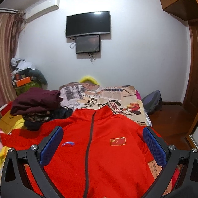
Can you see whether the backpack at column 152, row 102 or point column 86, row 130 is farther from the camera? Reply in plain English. Between point column 86, row 130 and the backpack at column 152, row 102, the one that lies farther from the camera is the backpack at column 152, row 102.
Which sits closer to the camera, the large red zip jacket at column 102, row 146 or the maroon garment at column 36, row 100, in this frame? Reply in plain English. Measured from the camera, the closer of the large red zip jacket at column 102, row 146 and the maroon garment at column 36, row 100 is the large red zip jacket.
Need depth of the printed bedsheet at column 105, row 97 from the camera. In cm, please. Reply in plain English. The depth of the printed bedsheet at column 105, row 97 is 78.2 cm.
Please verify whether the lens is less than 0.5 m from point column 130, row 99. no
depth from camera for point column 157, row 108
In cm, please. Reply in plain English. The range from the camera to point column 157, row 108 is 142.0 cm.
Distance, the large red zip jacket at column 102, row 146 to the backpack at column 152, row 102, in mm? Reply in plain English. The large red zip jacket at column 102, row 146 and the backpack at column 152, row 102 sit about 1338 mm from each other.
